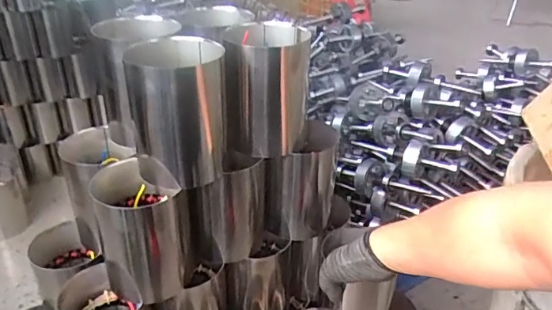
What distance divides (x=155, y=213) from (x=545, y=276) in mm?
433

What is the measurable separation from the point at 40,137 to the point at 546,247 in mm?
1370

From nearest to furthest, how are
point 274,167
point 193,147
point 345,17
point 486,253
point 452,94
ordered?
point 486,253 → point 193,147 → point 274,167 → point 452,94 → point 345,17

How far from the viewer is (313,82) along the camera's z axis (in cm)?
143.3

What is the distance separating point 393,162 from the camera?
37.52 inches

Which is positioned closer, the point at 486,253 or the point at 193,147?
the point at 486,253

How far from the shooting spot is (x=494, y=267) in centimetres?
44.7

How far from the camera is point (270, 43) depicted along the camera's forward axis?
0.722m

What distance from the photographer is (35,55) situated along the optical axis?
130.6 centimetres

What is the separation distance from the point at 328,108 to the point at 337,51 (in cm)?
17.1

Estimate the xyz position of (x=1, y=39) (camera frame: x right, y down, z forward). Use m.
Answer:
(-0.730, -0.308, 1.265)

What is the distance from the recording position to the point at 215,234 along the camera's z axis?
2.363 feet

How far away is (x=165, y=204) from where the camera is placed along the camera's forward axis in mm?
610

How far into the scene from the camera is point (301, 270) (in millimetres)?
909

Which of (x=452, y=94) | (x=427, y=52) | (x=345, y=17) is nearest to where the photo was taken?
(x=452, y=94)

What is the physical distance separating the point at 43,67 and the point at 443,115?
1067 mm

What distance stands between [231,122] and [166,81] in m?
0.136

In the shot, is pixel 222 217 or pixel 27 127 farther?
pixel 27 127

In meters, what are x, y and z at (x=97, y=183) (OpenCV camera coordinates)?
(-0.247, 0.040, 0.660)

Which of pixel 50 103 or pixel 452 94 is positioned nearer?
pixel 452 94

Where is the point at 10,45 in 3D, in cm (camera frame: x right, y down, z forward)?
(-71.1, -29.3, 127.6)

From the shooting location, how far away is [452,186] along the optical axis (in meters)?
1.030

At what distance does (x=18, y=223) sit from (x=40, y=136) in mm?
288
